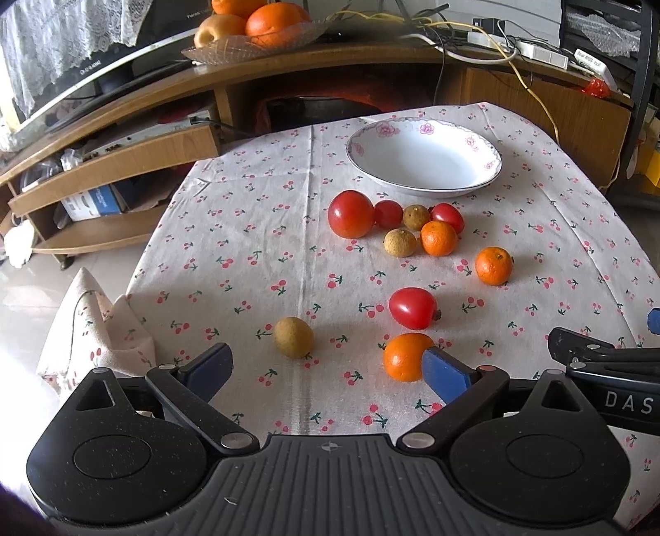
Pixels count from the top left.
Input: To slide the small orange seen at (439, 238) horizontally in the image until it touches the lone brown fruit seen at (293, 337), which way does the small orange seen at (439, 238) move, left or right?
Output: left
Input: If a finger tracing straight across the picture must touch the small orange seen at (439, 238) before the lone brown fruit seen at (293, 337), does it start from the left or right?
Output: right
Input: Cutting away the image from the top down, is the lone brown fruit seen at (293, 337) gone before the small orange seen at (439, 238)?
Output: no
